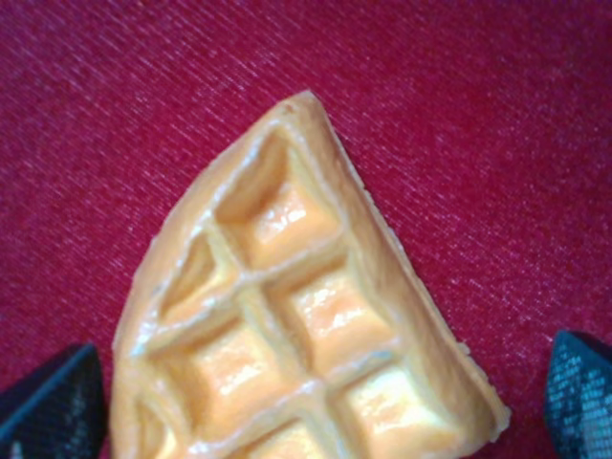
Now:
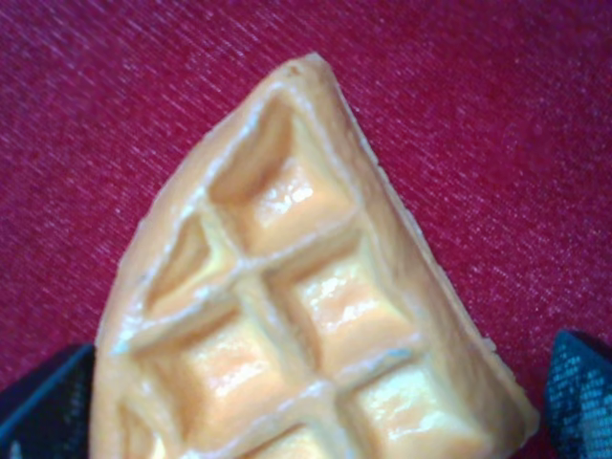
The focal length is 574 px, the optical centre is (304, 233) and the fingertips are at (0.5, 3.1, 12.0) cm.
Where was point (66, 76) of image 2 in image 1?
[84, 108]
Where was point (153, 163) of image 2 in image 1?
[162, 186]
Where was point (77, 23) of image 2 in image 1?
[94, 60]
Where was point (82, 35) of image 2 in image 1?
[99, 71]
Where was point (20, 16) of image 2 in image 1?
[42, 53]
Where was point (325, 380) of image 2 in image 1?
[316, 379]
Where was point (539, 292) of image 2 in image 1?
[511, 302]
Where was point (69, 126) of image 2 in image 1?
[86, 153]
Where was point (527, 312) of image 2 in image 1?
[500, 320]
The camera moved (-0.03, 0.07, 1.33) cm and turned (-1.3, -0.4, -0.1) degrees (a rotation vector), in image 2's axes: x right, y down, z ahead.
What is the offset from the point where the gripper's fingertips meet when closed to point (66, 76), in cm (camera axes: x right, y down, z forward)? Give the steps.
Same point in image 1: (84, 108)
Lens distortion: small
With the camera's turn undone = (84, 108) rotated by (1.3, 0.4, 0.1) degrees = (88, 94)
Parallax in x = 88 − 66 = 22 px
Pixels from centre = 88 − 304 = -216 px
Depth = (focal length × move right − pixels from centre × move ahead) ÷ parallax = (574 × (-0.03) − (-216) × 1.33) ÷ 22 = (-17.22 − (-287.28)) ÷ 22 = 270.06 ÷ 22 = 12.3 cm
Right of the camera = (x − centre x) × depth ÷ focal length = (66 − 304) × 12.3 ÷ 574 = -5.1 cm
Down from the camera = (y − centre y) × depth ÷ focal length = (76 − 233) × 12.3 ÷ 574 = -3.4 cm
From the fingertips = (right, down, depth) − fingertips = (-5.1, -3.4, 12.3) − (0.5, 3.1, 12.0) = (-5.6, -6.5, 0.3) cm
Would the fingertips close on that exact spot? no
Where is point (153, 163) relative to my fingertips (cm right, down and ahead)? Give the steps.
Same point in image 1: (162, 186)
Lens distortion: small
With the camera's turn undone = (162, 186) rotated by (1.3, 0.4, 0.1) degrees = (166, 173)
Parallax in x = 166 − 153 = 13 px
Pixels from centre = 166 − 304 = -138 px
Depth = (focal length × move right − pixels from centre × move ahead) ÷ parallax = (574 × (-0.03) − (-138) × 1.33) ÷ 13 = (-17.22 − (-183.54)) ÷ 13 = 166.32 ÷ 13 = 12.8 cm
Right of the camera = (x − centre x) × depth ÷ focal length = (153 − 304) × 12.8 ÷ 574 = -3.4 cm
Down from the camera = (y − centre y) × depth ÷ focal length = (163 − 233) × 12.8 ÷ 574 = -1.6 cm
From the fingertips = (right, down, depth) − fingertips = (-3.4, -1.6, 12.8) − (0.5, 3.1, 12.0) = (-3.9, -4.7, 0.8) cm
Would the fingertips close on that exact spot? no
